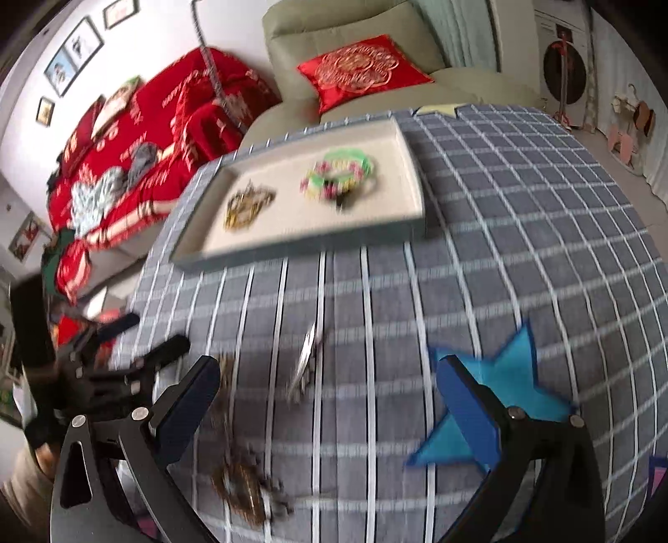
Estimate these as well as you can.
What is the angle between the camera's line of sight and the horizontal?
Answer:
52°
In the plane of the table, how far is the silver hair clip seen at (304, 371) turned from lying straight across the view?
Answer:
71°
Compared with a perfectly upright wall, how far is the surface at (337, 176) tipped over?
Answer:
86°
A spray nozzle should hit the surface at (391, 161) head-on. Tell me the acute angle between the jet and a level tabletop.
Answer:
89°
